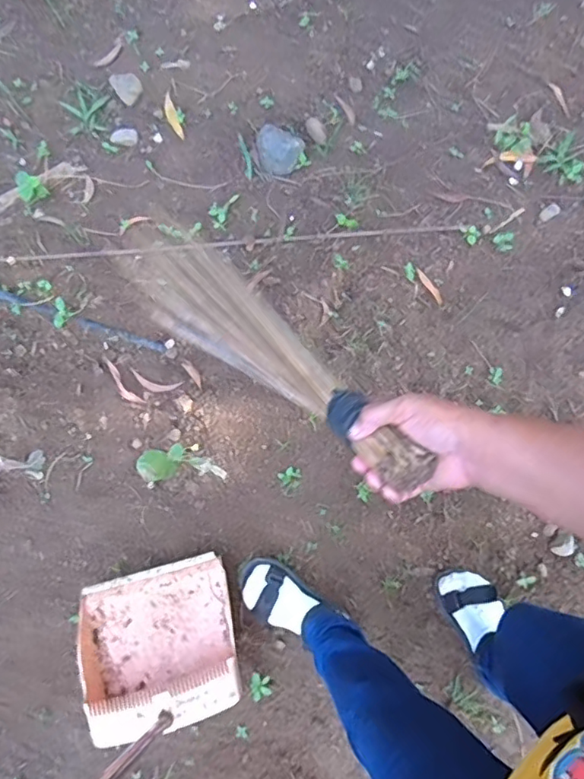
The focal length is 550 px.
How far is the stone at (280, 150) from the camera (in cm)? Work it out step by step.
Opposite edges: (255, 140), (298, 162)
Real size ≈ 12.0 cm
Apparent size = √((298 − 255)² + (162 − 140)²) = 48 px
Depth = focal length × real size / apparent size = 550 × 12.0 / 48 = 137.5 cm
